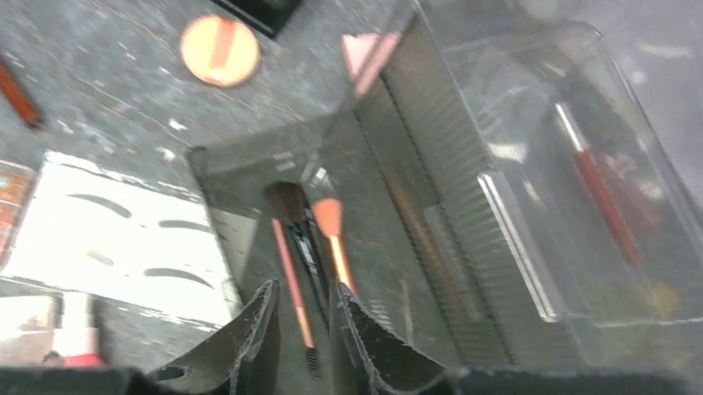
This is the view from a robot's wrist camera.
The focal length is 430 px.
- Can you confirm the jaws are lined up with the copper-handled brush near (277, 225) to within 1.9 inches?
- no
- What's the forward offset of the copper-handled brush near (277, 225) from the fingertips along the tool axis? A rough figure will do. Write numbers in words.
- five inches
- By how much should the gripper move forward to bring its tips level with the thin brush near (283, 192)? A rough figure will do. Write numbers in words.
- six inches
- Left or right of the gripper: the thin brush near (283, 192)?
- left
